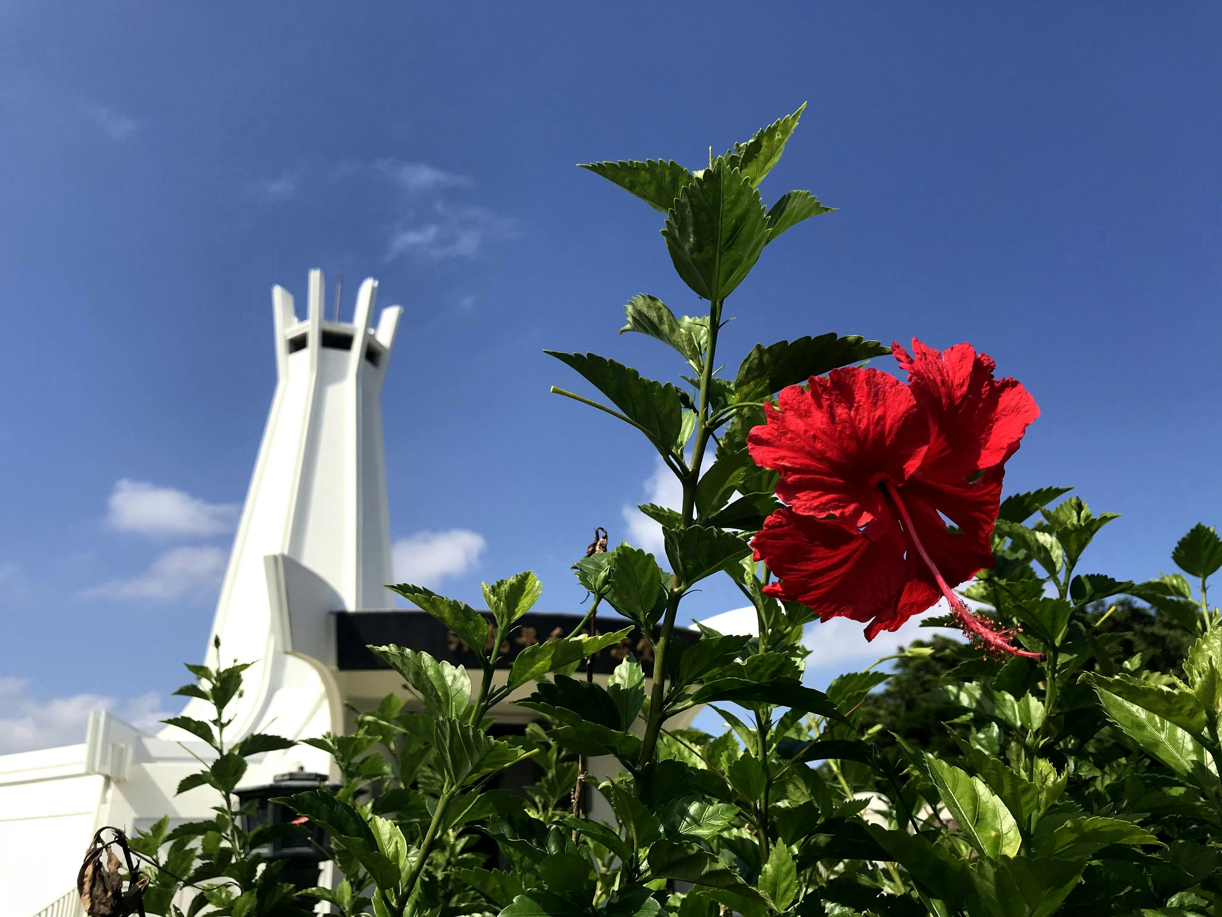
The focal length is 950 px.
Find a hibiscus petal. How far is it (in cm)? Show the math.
Position in the image: (841, 443)
Edges: (761, 466), (920, 413)
Size in the image = √((920 − 761)² + (466 − 413)²) = 168 px
Real size ≈ 6.5 cm
Distance = focal length × real size / size in the image = 950 × 6.5 / 168 = 36.8 cm
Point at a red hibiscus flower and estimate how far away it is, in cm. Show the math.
Position in the image: (891, 487)
Edges: (820, 614), (967, 345)
Size in the image = √((967 − 820)² + (614 − 345)²) = 307 px
Real size ≈ 12.1 cm
Distance = focal length × real size / size in the image = 950 × 12.1 / 307 = 37.4 cm
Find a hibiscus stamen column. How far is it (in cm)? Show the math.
Position in the image: (957, 604)
Edges: (881, 484), (1026, 658)
Size in the image = √((1026 − 881)² + (658 − 484)²) = 226 px
Real size ≈ 9.1 cm
Distance = focal length × real size / size in the image = 950 × 9.1 / 226 = 38.3 cm
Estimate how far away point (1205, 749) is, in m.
0.405
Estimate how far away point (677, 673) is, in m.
0.422
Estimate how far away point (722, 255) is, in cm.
40.9
